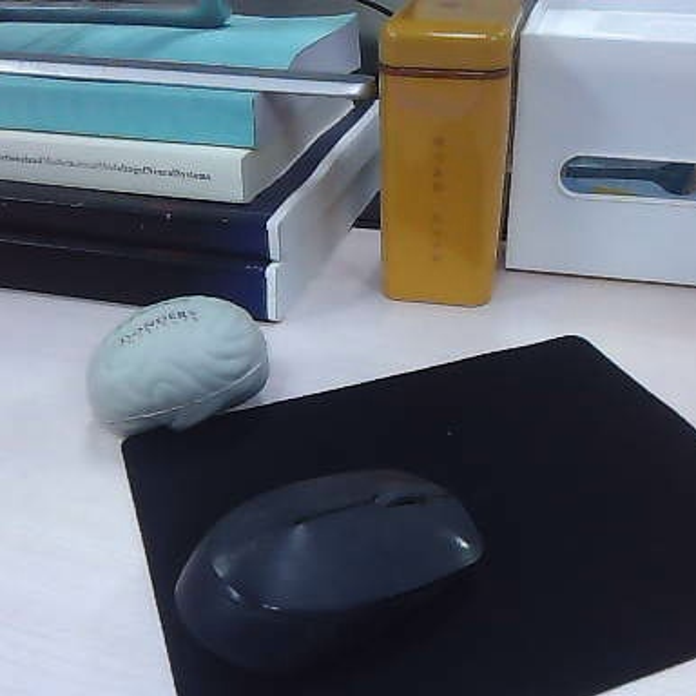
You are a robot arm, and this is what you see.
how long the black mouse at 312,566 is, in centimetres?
9.6cm.

